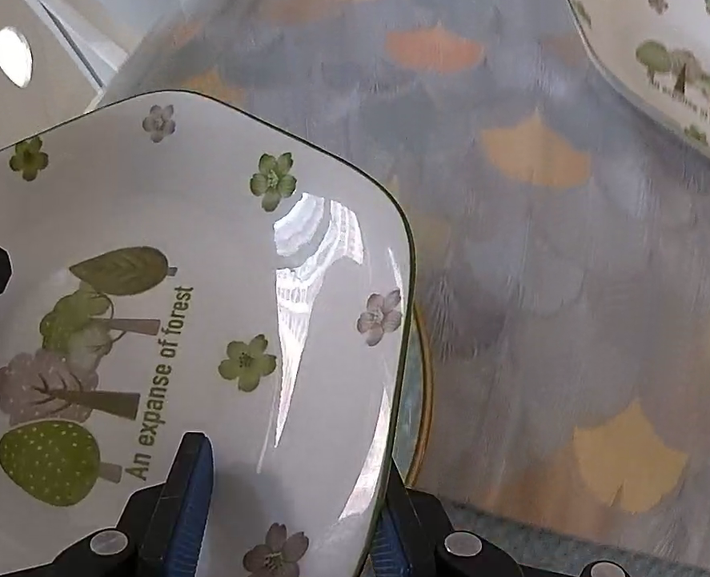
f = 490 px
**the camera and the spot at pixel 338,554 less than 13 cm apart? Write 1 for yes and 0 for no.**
1

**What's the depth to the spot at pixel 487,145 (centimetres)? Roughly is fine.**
24 cm

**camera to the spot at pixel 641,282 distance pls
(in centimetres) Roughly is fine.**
20 cm

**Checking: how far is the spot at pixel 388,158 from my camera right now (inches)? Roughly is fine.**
9 in

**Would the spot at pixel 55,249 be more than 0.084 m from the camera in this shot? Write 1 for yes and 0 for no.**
1

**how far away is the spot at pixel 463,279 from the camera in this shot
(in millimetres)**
209 mm

